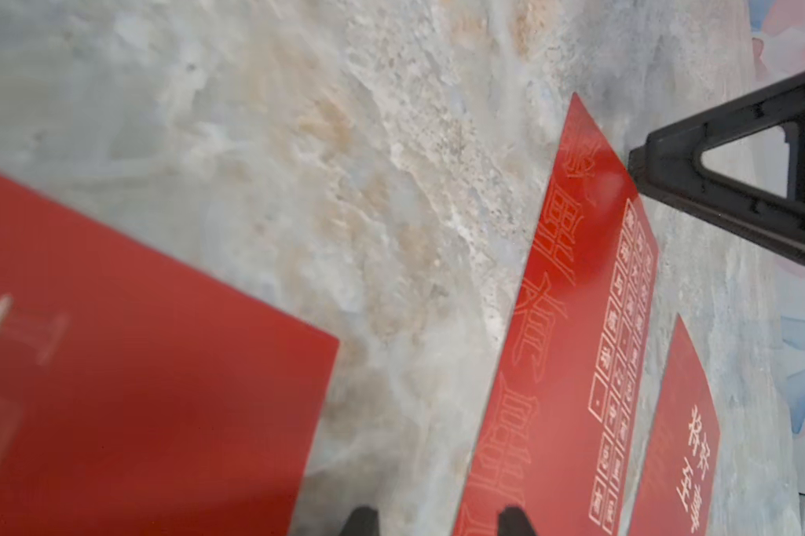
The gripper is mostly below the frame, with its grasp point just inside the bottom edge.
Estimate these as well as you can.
Q1. right of the claw: the red MONEY card at 557,424? (Y/N)
A1. Y

Q2. How far must I push the gripper forward so the fingertips line up with the red MONEY card at 557,424 in mm?
A2. 51mm

